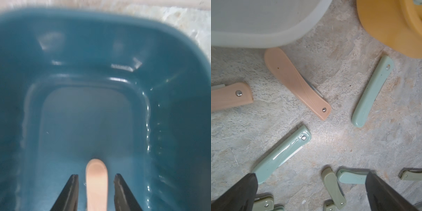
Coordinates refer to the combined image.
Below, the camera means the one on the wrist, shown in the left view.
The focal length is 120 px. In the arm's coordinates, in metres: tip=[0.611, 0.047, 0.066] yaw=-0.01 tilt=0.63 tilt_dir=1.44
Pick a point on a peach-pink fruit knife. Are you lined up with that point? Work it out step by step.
Peach-pink fruit knife: at (97, 182)
Spot straight below the gripper: (94, 170)
Gap right in the picture: about 0.002 m
Gap up in the picture: about -0.011 m
Picture right, in the arm's axes = (cos(yaw), sin(yaw)) = (cos(-0.01), sin(-0.01)) = (1.000, -0.010)
Picture up, in the arm's axes = (-sin(yaw), cos(yaw)) = (0.010, 1.000)
Move = gap right * picture right + gap up * picture up = 0.002 * (1.000, -0.010) + (-0.011) * (0.010, 1.000) = (0.002, -0.011) m
Target = tip + move = (0.611, 0.047) + (0.002, -0.011) = (0.613, 0.036) m
Length of the move = sqrt(0.002^2 + (-0.011)^2) = 0.011 m
Lined up (within 0.02 m)? 0.011 < 0.02, so yes
